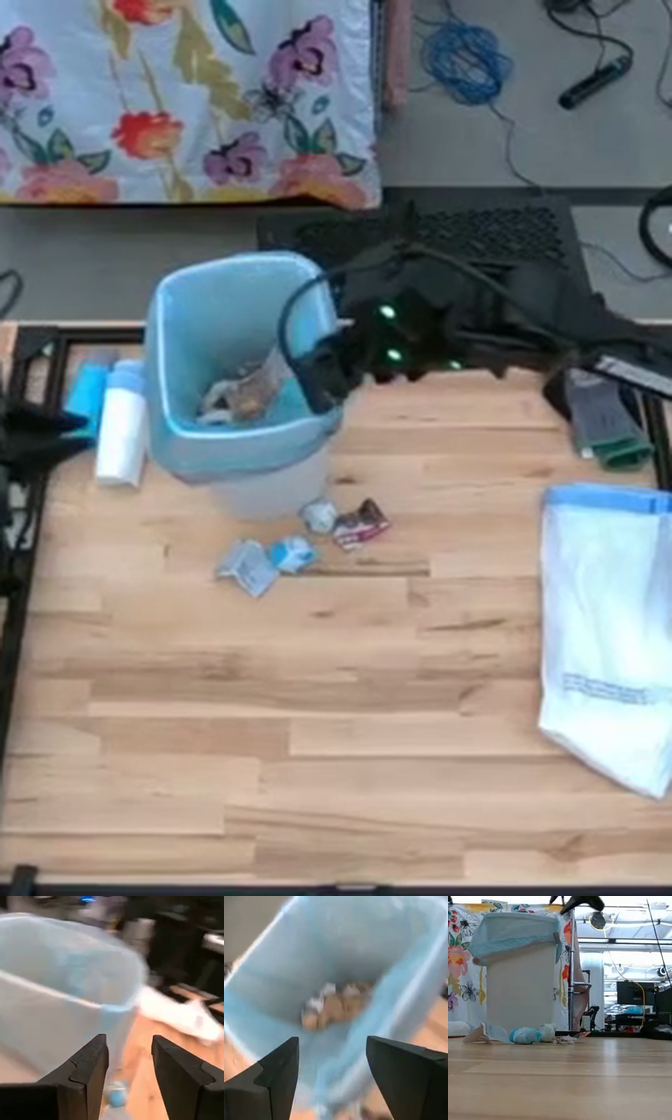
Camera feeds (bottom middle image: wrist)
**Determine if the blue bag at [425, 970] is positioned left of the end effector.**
no

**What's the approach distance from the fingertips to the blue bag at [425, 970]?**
7.0 cm

